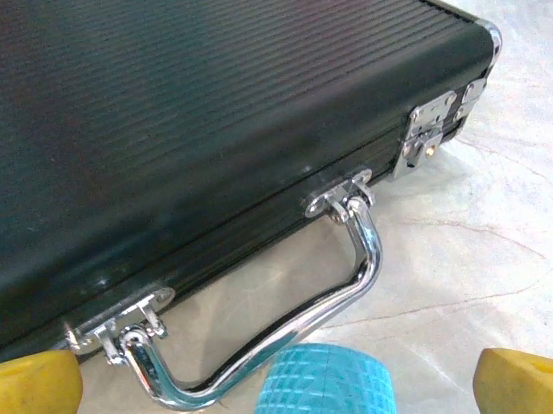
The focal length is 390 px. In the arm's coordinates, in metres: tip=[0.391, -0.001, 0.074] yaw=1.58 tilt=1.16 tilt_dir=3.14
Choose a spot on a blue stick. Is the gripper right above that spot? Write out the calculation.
Blue stick: pixel (321, 404)
Going straight down, the gripper lands at: (274, 393)
Gap right in the picture ≈ 0.012 m
Gap up in the picture ≈ -0.004 m
Picture right, in the arm's axes = (cos(yaw), sin(yaw)) = (cos(1.58), sin(1.58)) = (-0.009, 1.000)
Picture up, in the arm's axes = (-sin(yaw), cos(yaw)) = (-1.000, -0.009)
Move = gap right · picture right + gap up · picture up = 0.012 · (-0.009, 1.000) + (-0.004) · (-1.000, -0.009) = (0.004, 0.012) m
Target = tip + move = (0.391, -0.001) + (0.004, 0.012) = (0.395, 0.011) m
Distance to move = √(0.004² + 0.012²) = 0.013 m
Lined up (within 0.02 m)? 0.013 < 0.02, so yes
